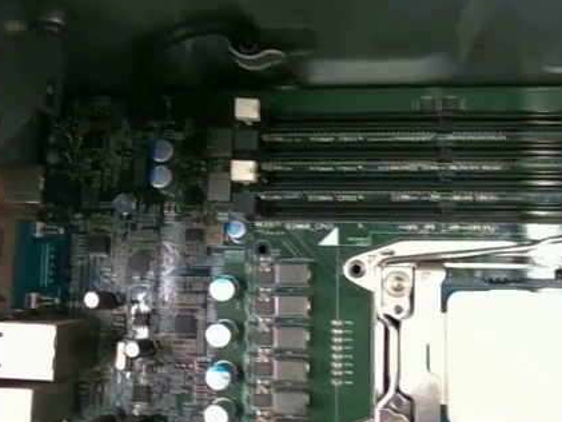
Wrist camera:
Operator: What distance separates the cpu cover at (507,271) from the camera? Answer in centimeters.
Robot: approximately 16.8 cm
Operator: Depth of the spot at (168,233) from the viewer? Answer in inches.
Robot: approximately 7.0 in
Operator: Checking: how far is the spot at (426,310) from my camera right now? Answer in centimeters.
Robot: approximately 16.5 cm
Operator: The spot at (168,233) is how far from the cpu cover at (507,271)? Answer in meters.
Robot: approximately 0.112 m
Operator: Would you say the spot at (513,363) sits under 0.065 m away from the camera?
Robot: no
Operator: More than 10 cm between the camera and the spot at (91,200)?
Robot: yes
